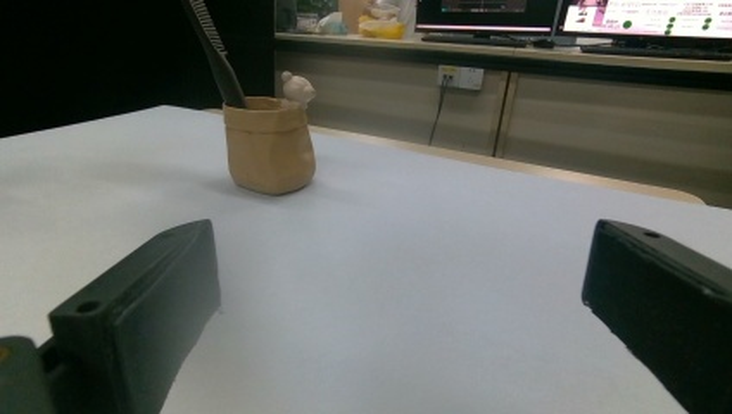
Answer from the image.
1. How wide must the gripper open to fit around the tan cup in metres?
0.076
